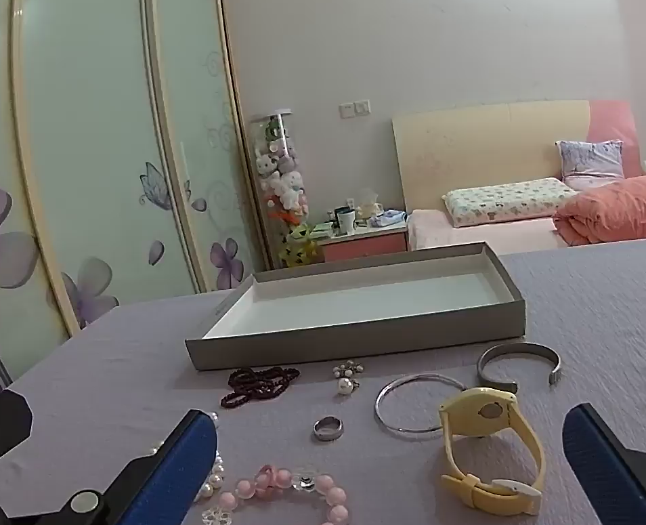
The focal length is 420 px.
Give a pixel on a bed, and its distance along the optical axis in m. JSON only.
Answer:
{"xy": [594, 208], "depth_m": 1.130}

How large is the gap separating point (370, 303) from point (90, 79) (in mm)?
1315

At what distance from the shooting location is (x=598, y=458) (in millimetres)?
71

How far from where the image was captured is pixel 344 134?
7.764ft

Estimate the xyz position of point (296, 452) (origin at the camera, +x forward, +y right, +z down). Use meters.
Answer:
(0.263, -0.021, 0.127)

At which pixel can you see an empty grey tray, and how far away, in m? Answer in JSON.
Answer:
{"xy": [357, 334], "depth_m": 0.360}

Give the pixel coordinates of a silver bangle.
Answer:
[414,404]

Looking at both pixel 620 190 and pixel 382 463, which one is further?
pixel 620 190

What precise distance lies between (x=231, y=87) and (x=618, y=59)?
2.403m

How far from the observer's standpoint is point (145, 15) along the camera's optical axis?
148.2cm

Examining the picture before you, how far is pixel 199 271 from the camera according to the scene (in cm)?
178.9

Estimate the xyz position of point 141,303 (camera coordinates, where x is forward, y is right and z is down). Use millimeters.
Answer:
(717, -337, 70)

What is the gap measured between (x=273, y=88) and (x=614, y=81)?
210.0 cm

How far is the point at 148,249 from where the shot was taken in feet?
4.874

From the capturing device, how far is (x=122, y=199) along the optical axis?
1.360 m

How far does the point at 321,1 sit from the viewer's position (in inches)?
85.42

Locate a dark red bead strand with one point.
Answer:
(259,383)

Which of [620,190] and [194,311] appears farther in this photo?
[620,190]

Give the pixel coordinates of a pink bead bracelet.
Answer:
(280, 521)

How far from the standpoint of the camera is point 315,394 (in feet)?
1.074

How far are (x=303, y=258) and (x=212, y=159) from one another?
2.484 ft

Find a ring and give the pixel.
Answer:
(328,429)

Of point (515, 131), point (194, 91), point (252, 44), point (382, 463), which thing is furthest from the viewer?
point (252, 44)
